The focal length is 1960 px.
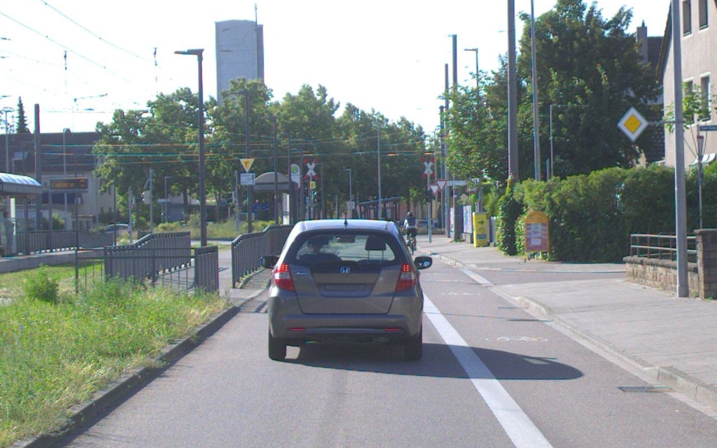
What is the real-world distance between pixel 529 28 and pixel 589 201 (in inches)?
409

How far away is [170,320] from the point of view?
74.4 ft

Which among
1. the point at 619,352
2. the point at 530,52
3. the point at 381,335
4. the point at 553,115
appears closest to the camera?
the point at 381,335

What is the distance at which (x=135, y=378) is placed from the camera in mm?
17350

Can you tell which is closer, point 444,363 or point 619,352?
point 444,363

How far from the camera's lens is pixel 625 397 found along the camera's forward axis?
1699 cm

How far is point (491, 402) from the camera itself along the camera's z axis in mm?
16387

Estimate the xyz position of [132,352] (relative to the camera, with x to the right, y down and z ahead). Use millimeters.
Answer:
(-2296, 1303, 19880)

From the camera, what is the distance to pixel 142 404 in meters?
16.0

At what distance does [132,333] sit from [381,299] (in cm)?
268

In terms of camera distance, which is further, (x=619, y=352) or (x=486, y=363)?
(x=619, y=352)

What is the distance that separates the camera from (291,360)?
2044 centimetres

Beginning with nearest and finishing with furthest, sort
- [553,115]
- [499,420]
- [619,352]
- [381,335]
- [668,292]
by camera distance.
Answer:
1. [499,420]
2. [381,335]
3. [619,352]
4. [668,292]
5. [553,115]

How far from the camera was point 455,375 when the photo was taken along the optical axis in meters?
19.3

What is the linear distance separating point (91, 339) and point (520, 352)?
5.18 m

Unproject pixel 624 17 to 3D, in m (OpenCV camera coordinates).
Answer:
(10.15, -7.82, 74.68)

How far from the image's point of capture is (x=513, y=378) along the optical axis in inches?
741

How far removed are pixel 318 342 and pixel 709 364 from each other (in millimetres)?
4169

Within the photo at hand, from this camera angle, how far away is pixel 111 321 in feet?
71.2

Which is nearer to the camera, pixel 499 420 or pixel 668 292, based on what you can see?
pixel 499 420

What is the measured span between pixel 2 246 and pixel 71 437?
176 ft

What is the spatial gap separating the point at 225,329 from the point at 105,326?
4370 mm

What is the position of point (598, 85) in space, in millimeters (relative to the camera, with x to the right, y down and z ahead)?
(8813, -5034, 71737)
